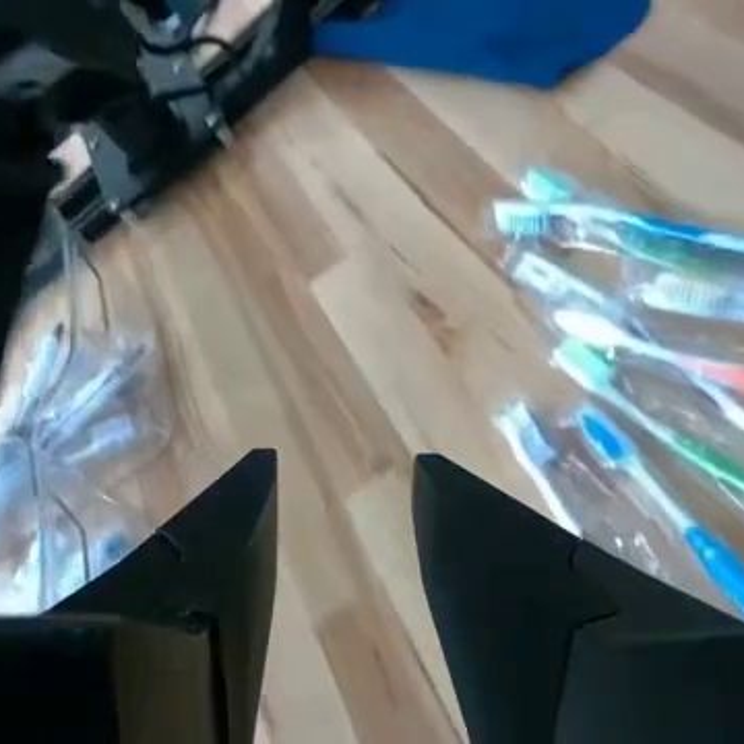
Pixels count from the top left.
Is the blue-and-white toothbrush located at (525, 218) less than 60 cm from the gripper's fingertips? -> yes
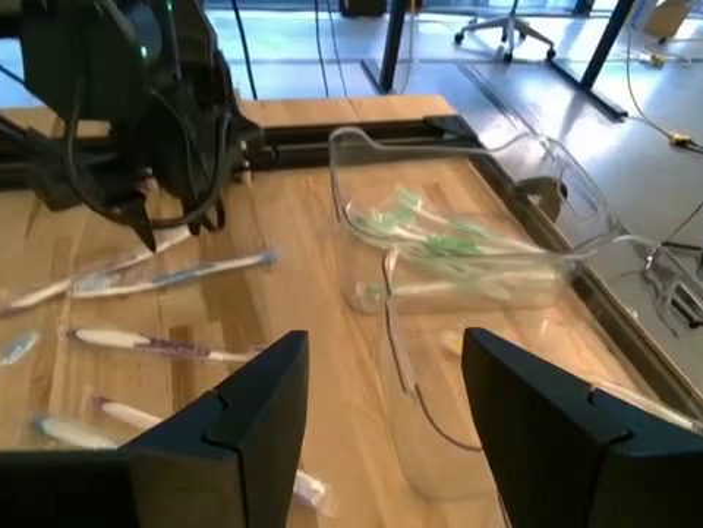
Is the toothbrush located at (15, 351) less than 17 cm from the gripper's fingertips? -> no
